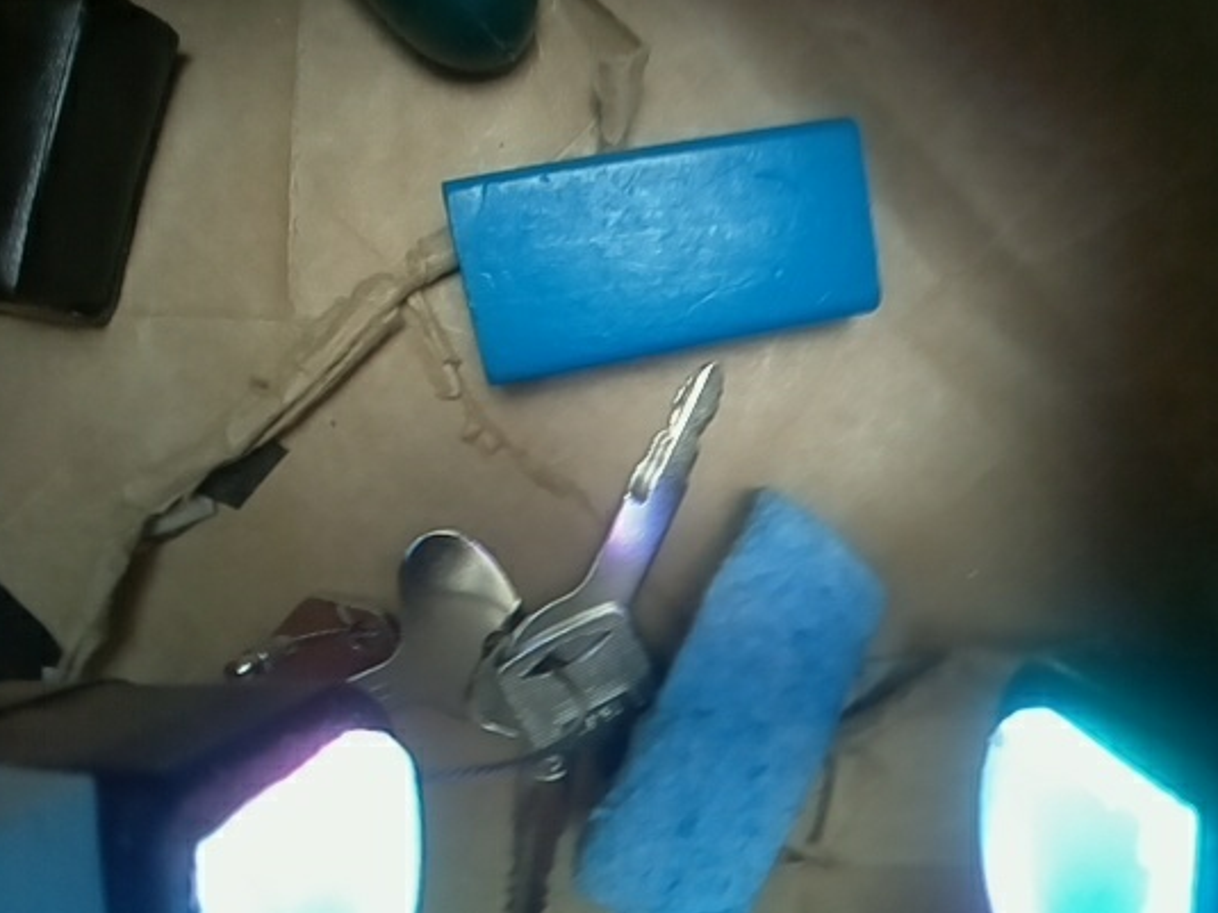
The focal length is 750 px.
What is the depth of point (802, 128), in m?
0.110
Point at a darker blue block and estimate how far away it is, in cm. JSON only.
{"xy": [663, 251], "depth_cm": 10.9}
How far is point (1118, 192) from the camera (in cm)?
12.3
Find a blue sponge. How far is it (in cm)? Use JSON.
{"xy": [729, 763], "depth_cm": 10.8}
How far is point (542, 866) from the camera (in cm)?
12.9
